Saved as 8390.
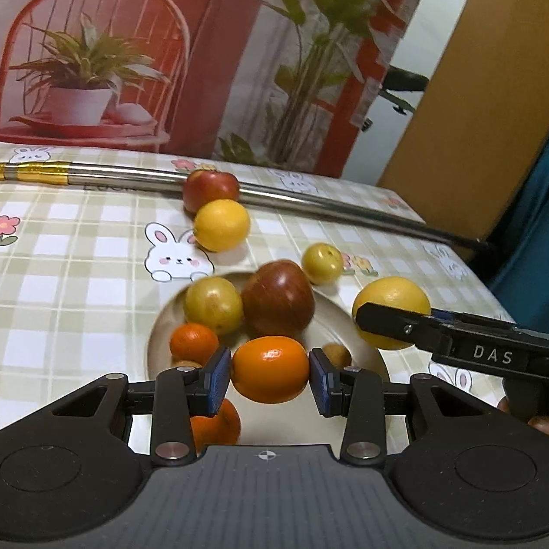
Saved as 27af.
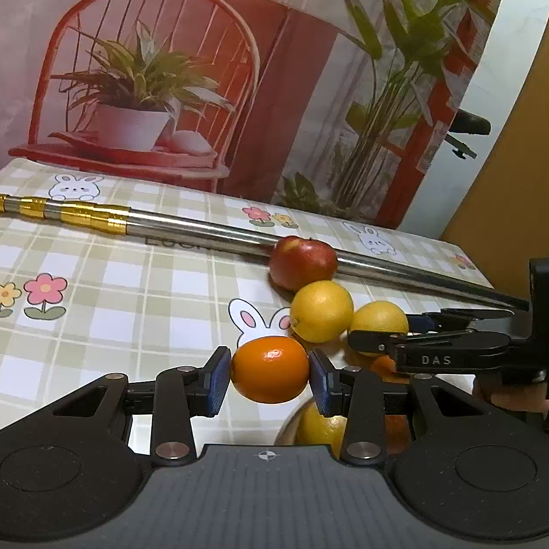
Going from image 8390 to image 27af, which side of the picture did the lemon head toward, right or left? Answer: right
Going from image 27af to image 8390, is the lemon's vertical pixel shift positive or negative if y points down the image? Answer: negative
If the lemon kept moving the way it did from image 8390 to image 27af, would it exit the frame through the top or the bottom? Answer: the bottom
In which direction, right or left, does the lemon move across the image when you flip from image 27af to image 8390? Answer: left
